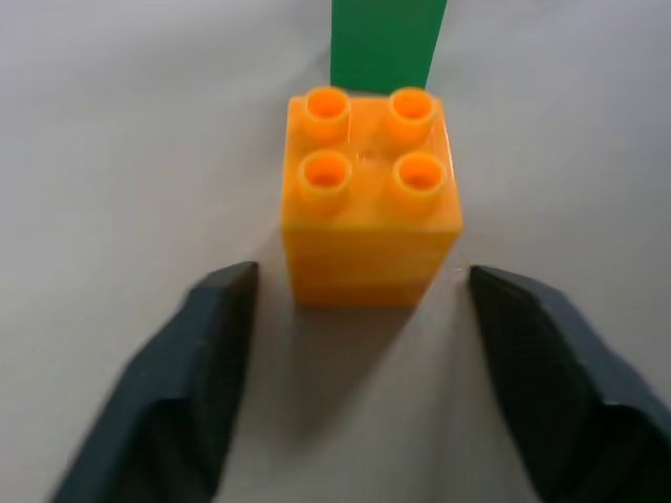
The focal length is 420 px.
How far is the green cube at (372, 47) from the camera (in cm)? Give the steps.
True span ≈ 3.0 cm
Endpoints: (331, 47), (434, 47)
Span in pixels = 434 - 331 = 103 px
Distance = focal length * true span / span in pixels = 420 * 3.0 / 103 = 12.2 cm
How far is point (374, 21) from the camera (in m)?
0.113
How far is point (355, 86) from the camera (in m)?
0.133
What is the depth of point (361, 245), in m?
0.076
